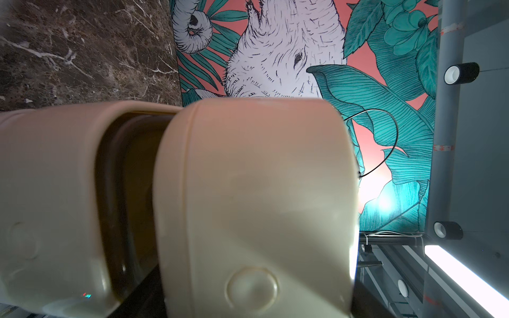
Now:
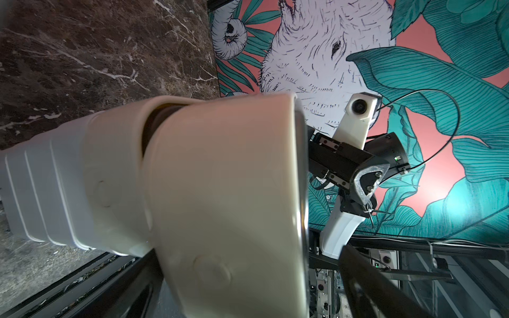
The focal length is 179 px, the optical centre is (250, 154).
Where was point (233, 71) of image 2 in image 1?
[196, 66]
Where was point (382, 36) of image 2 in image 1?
[336, 54]
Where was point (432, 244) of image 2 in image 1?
[367, 236]
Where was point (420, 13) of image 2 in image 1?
[365, 40]
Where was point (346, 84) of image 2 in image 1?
[306, 94]
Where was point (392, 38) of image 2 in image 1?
[344, 57]
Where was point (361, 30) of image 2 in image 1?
[319, 46]
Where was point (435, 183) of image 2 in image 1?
[371, 185]
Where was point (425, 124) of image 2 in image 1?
[366, 135]
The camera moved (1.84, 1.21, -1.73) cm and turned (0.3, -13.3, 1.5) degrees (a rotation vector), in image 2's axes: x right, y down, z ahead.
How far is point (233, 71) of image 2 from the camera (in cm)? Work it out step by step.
Same point in image 1: (196, 66)
Lens distortion: small, but non-square pixels can throw off triangulation
Depth by eye ≈ 82.1 cm
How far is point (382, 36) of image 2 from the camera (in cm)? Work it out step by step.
Same point in image 1: (336, 54)
Lens distortion: small, but non-square pixels can throw off triangulation
Depth by eye ≈ 59.5 cm
